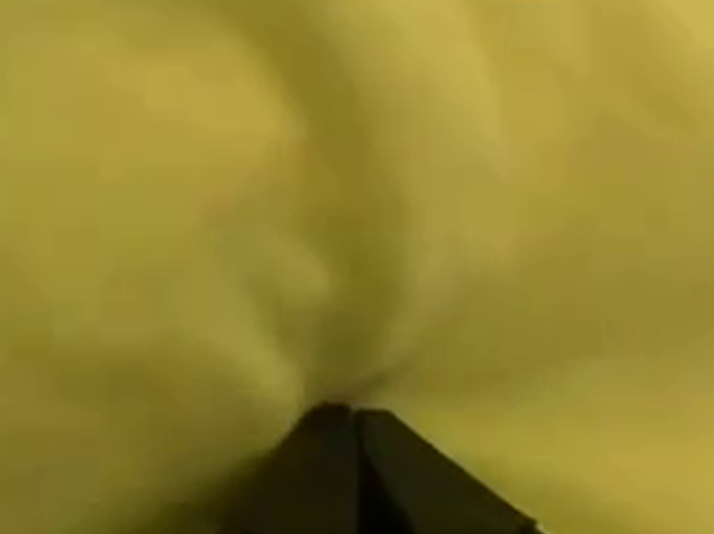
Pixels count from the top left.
The picture puts the spot at pixel (274, 41) at a depth of 10.6 cm.
Looking through the camera, the spot at pixel (277, 492) is about 8.1 cm away.
Along the camera's viewing axis, the yellow cloth seen at (334, 379) is 11.0 cm out.
Looking through the camera, the spot at pixel (160, 276) is about 10.0 cm away.
Weighing the spot at pixel (567, 1) against the spot at pixel (9, 163) for camera distance, the nearer is the spot at pixel (9, 163).
The distance between the camera and the spot at pixel (564, 24) comes out to 12.2 cm.
The spot at pixel (81, 498) has a depth from the camera of 9.8 cm.
